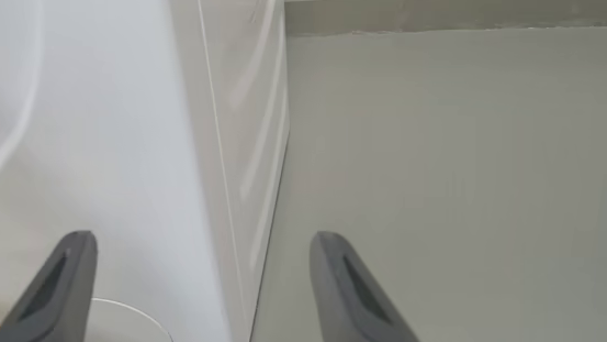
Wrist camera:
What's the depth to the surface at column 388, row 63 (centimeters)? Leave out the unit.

96.7

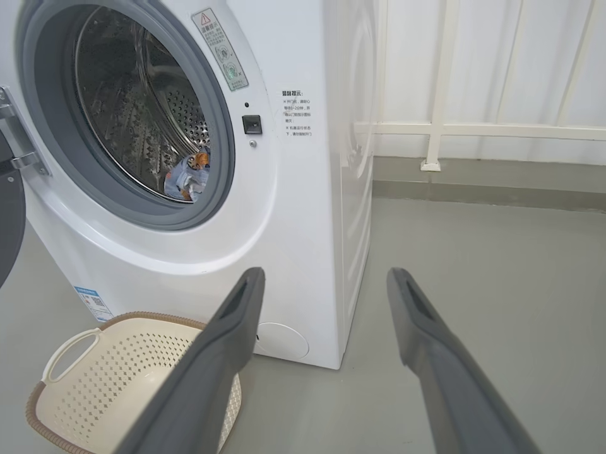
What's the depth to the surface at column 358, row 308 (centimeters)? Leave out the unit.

69.0

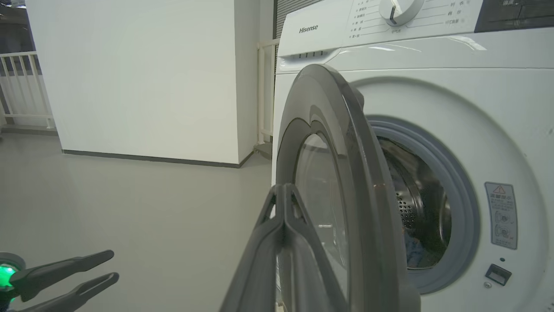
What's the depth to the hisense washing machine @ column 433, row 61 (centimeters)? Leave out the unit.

25.2

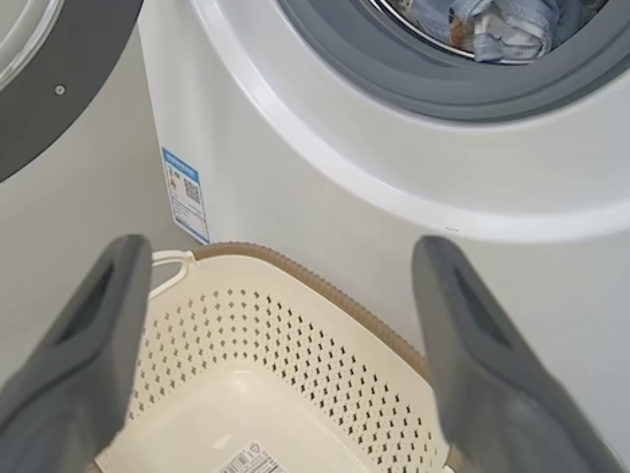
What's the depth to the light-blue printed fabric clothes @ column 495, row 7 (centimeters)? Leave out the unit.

45.8

